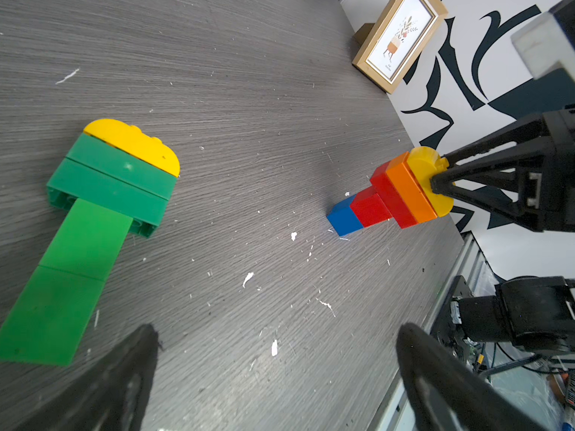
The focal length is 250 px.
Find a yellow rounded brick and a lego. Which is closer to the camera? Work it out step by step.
Yellow rounded brick: pixel (122, 135), depth: about 17.3 cm
Lego: pixel (342, 218), depth: about 31.2 cm
Comparison: 17.3 < 31.2
Answer: yellow rounded brick
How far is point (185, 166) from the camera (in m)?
0.231
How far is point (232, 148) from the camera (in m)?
0.273
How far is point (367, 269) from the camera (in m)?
0.341
